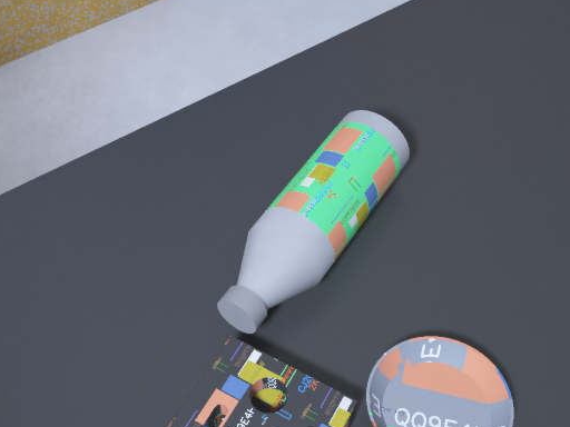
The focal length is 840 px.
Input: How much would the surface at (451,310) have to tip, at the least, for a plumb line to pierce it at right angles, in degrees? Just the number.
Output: 0
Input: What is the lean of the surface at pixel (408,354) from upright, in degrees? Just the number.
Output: 35
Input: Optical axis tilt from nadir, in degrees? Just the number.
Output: 38
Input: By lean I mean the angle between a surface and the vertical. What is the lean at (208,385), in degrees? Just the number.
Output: 90
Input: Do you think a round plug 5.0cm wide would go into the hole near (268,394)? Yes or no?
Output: No
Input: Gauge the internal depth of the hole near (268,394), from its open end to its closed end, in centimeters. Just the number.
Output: 1.5
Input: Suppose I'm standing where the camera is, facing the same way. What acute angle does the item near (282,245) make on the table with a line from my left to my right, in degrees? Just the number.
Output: 57
